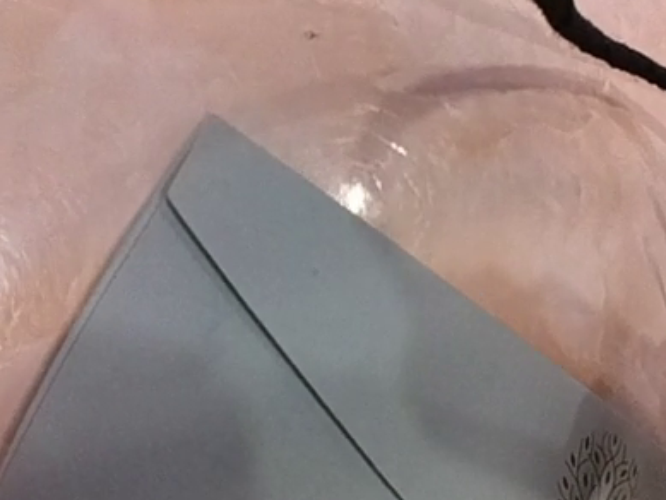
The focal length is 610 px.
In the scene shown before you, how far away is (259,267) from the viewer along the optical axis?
0.10 meters

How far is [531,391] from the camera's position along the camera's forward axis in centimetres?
11.7

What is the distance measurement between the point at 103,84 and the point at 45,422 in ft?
0.17

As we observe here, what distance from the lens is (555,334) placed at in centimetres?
12.5

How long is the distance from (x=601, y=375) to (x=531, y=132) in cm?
5.9

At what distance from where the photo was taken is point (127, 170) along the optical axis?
0.09 metres

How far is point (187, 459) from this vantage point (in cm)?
8.4

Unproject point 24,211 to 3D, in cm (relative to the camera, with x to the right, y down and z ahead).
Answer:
(-4.5, -0.6, 8.2)

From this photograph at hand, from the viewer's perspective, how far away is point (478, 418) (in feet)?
0.36

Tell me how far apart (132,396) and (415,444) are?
0.05 meters

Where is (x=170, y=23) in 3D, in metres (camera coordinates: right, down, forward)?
(-0.029, -0.040, 0.098)

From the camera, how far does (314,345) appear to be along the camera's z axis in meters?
0.10

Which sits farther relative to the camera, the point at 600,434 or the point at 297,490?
the point at 600,434

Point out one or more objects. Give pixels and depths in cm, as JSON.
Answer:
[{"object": "envelope", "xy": [312, 413], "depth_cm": 9.5}]

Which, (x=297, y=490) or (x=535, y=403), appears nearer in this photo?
(x=297, y=490)

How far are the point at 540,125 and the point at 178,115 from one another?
0.277 feet

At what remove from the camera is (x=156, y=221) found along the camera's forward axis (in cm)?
9.1

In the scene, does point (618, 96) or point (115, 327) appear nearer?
point (115, 327)
